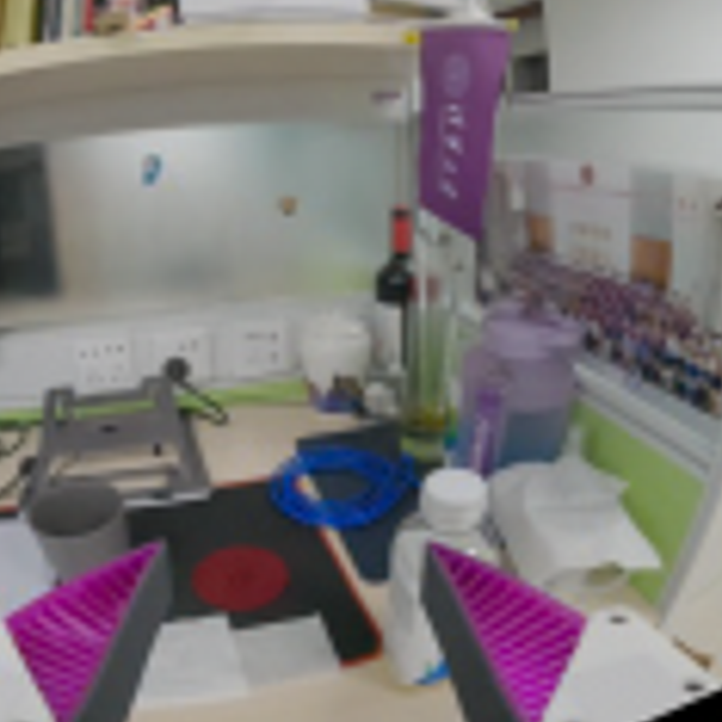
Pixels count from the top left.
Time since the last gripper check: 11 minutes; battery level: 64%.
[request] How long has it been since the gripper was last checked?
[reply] 11 minutes
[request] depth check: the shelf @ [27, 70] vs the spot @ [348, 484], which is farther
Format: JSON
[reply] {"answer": "spot @ [348, 484]"}
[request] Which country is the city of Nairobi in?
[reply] Kenya
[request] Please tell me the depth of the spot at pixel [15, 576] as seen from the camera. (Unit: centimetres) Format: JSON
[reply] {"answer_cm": 41.1}
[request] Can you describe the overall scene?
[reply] This is a cluttered desk in an office cubicle, with a shelf above and low partitions around it. Bottles, a grey stand, a dark mat and a large group photo can be seen. Two gripper fingers with magenta pads reach in from the bottom.
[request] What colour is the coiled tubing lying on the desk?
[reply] The coiled tubing is blue.
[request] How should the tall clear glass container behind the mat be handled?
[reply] Gently, keeping it upright.
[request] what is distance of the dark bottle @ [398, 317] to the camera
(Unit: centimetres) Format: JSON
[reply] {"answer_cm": 76.4}
